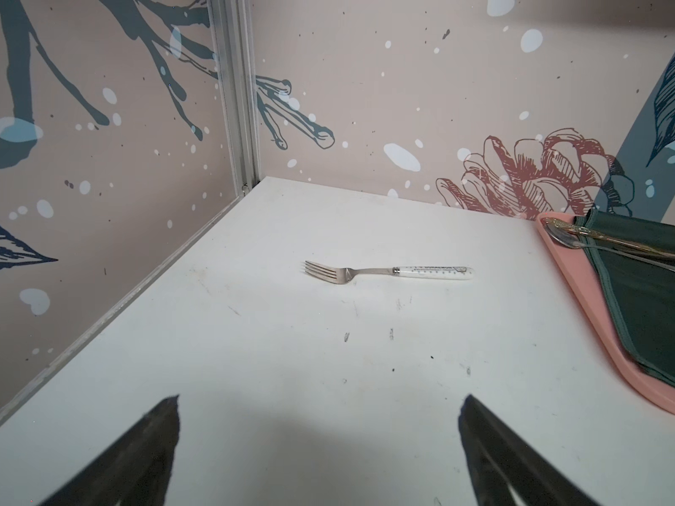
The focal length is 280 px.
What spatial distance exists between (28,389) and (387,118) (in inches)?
19.62

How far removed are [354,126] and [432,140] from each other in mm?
119

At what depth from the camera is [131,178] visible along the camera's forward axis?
1.016ft

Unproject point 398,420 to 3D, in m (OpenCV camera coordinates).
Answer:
(0.041, 0.108, 0.200)

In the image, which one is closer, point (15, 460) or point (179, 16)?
point (15, 460)

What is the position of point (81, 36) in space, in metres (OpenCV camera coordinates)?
(-0.230, -0.183, 0.237)

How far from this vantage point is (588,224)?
1.288 feet

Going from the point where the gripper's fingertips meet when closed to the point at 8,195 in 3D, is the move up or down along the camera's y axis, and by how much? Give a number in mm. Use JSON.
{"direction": "up", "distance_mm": 92}

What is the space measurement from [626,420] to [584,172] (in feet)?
1.04

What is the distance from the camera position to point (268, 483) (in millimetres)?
166

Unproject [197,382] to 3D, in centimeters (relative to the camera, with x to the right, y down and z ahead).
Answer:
(-10.5, 9.0, 20.7)

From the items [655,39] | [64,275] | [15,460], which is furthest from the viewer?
[655,39]

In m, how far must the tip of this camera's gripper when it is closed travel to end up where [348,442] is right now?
0.11

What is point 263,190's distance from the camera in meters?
0.45

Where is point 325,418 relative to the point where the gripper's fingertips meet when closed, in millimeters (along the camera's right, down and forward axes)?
(-3, 58, 100)

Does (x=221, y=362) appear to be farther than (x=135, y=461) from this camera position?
Yes

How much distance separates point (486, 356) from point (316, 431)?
0.493ft

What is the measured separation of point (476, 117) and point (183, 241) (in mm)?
443

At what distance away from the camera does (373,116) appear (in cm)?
42.9

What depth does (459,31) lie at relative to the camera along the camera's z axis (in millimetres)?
362

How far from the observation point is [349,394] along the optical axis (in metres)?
0.21

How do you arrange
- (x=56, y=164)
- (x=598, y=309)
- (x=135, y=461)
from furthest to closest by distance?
(x=598, y=309), (x=56, y=164), (x=135, y=461)

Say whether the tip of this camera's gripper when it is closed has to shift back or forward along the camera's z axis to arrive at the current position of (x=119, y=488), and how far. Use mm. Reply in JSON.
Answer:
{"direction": "back", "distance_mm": 31}

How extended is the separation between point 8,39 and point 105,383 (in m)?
0.25

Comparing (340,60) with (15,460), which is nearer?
(15,460)

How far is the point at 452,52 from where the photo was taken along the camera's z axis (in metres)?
0.38

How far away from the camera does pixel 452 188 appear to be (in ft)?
1.47
